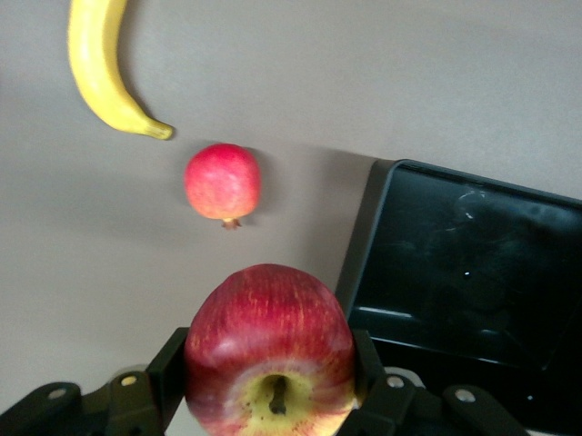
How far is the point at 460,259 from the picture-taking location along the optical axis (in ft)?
1.385

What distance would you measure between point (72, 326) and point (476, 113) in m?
0.551

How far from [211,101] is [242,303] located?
0.301 m

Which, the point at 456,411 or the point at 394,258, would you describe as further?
the point at 394,258

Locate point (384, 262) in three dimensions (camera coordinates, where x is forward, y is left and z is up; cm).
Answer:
(42.4, -10.9, -4.9)

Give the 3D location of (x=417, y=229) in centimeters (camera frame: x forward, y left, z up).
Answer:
(41.2, -14.5, -0.9)

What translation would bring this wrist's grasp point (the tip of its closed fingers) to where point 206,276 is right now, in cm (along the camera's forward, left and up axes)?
(26.7, 9.6, -0.5)

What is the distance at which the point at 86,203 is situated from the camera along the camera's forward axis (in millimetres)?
407

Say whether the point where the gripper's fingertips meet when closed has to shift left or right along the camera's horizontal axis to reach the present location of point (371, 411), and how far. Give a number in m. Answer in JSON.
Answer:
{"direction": "right", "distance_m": 0.031}

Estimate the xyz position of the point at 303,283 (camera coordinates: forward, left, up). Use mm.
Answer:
(143, -4, -25)

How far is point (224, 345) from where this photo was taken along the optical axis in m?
0.122

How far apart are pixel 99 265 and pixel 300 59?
1.104 feet

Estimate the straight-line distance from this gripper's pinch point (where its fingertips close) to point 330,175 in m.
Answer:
0.263

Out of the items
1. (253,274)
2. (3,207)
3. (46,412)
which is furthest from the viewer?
(3,207)

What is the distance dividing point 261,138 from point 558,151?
32.9 centimetres

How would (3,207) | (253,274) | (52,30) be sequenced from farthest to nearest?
(3,207), (52,30), (253,274)

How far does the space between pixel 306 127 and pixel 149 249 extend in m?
0.235

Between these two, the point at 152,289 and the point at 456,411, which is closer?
the point at 456,411

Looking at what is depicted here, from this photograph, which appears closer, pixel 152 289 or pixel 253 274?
pixel 253 274

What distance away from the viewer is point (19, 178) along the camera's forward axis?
400mm

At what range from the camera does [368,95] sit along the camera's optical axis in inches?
14.63

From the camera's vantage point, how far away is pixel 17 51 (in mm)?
364

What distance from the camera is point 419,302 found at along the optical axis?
439 mm

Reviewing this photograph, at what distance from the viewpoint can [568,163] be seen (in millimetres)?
390

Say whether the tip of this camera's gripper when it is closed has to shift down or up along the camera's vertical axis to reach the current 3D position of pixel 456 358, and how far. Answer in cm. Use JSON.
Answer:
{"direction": "down", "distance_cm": 11.5}

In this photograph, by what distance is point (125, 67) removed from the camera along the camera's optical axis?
1.203 ft

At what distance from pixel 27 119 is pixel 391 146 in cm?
40.0
